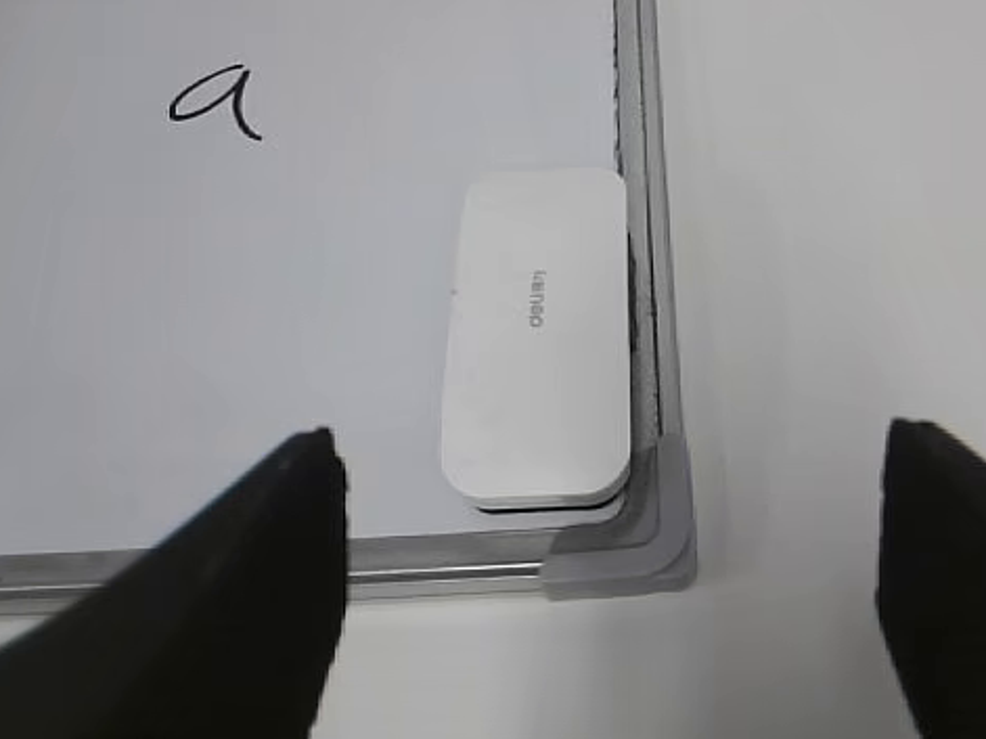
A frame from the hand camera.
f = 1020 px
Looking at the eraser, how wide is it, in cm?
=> The eraser: about 6.1 cm.
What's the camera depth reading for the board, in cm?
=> 39.8 cm from the camera.
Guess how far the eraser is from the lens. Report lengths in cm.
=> Roughly 35.1 cm.
